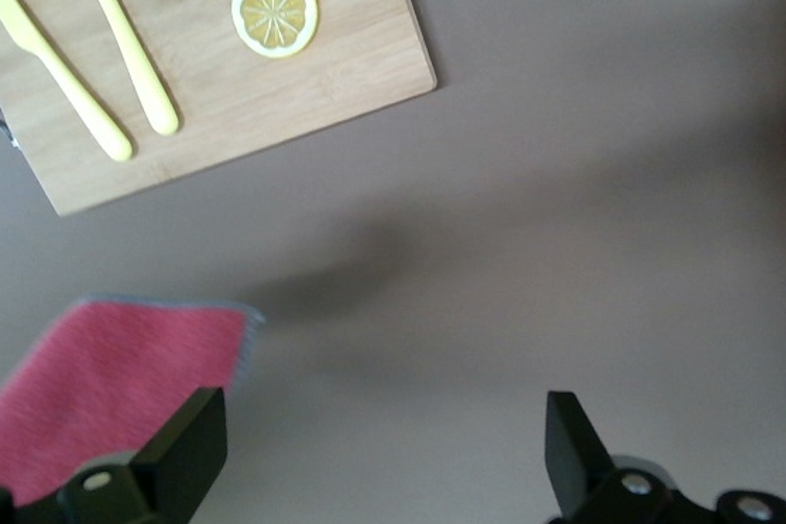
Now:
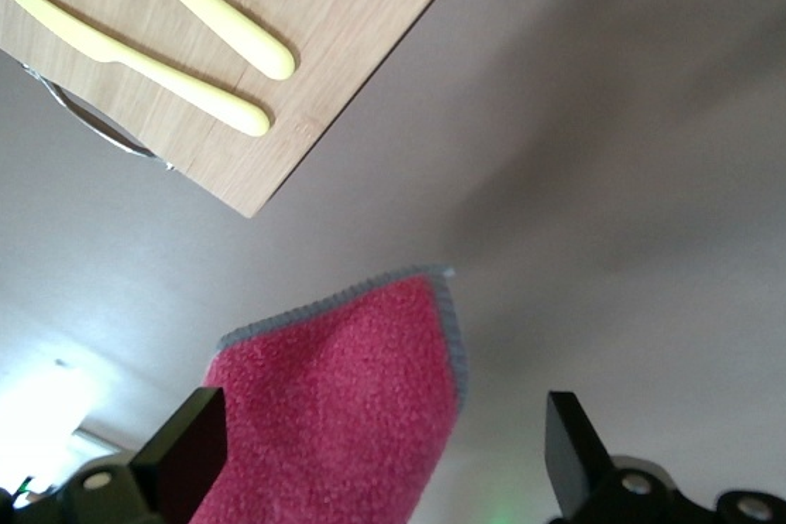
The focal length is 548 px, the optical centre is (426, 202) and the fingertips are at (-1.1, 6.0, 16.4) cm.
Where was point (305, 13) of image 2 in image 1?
[203, 104]
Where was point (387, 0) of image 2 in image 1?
[260, 127]
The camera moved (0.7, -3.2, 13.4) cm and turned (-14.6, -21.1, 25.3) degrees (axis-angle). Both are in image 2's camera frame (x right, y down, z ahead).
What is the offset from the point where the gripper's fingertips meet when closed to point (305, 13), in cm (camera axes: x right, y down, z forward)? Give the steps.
Match in image 1: (203, 104)
Lens distortion: small
With the camera's turn undone = (203, 104) rotated by (14.6, 21.1, -25.3) degrees = (355, 31)
Disparity in x = 355 − 305 = 50 px
Pixels from centre = 355 − 426 = -71 px
Depth = (focal length × move right − pixels from centre × move ahead) ÷ disparity = (548 × 0.7 − (-71) × 13.4) ÷ 50 = (383.6 − (-951.4)) ÷ 50 = 1335 ÷ 50 = 26.7 cm
Right of the camera = (x − centre x) × depth ÷ focal length = (305 − 426) × 26.7 ÷ 548 = -5.9 cm
Down from the camera = (y − centre y) × depth ÷ focal length = (13 − 202) × 26.7 ÷ 548 = -9.2 cm
From the fingertips = (right, down, depth) − fingertips = (-5.9, -9.2, 26.7) − (-1.1, 6.0, 16.4) = (-4.8, -15.2, 10.3) cm
Would the fingertips close on that exact spot? no
